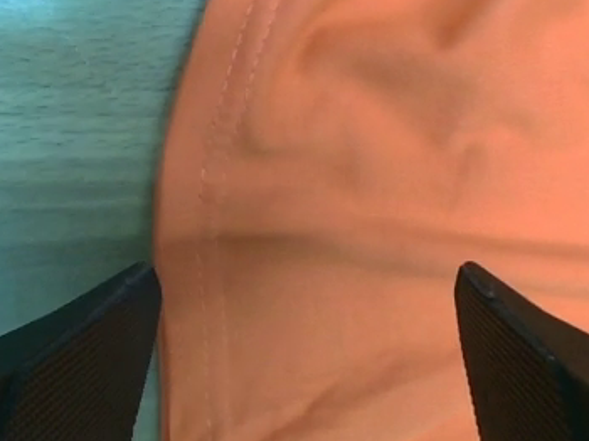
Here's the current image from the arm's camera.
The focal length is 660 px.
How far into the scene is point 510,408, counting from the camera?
Estimated at 10.5 centimeters.
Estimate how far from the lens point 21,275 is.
Its depth is about 16.9 centimeters.
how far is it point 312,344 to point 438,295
Roughly 4.3 centimeters.
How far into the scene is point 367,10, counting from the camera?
Roughly 17.4 centimeters from the viewpoint.
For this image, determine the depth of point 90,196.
16.9 centimeters, roughly.
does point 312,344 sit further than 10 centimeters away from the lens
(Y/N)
Y.
